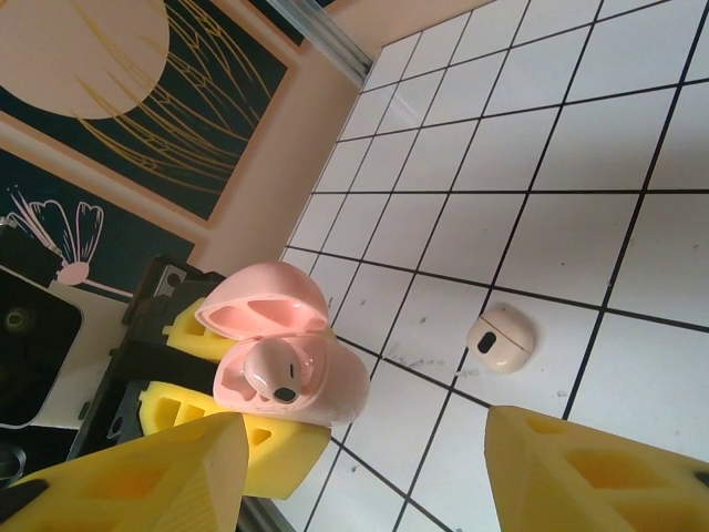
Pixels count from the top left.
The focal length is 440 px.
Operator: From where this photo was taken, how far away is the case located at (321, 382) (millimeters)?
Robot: 117 mm
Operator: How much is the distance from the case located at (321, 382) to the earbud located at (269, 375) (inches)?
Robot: 0.6 in
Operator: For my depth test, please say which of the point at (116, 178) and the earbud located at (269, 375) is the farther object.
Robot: the point at (116, 178)
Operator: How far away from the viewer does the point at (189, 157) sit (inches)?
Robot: 27.4 in
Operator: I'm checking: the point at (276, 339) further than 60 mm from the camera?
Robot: yes
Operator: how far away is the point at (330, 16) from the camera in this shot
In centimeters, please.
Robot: 76.4 cm
